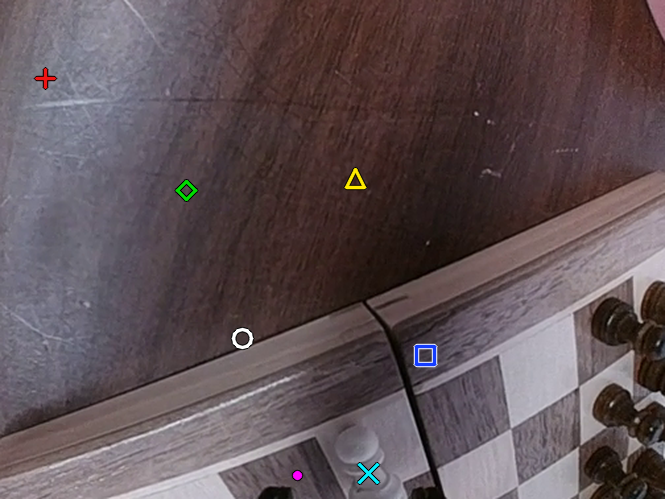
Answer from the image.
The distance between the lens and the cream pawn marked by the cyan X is 4.4 inches.
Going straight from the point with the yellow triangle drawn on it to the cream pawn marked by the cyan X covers 3.3 inches.
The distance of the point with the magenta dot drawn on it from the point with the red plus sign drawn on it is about 5.2 inches.
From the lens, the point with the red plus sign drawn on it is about 4.0 inches away.
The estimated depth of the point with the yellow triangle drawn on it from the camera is 5.0 inches.
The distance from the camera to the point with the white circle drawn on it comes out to 5.1 inches.
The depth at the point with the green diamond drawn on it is 4.6 inches.
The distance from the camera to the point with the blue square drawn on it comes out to 4.5 inches.
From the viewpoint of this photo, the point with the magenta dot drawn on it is 4.5 inches away.
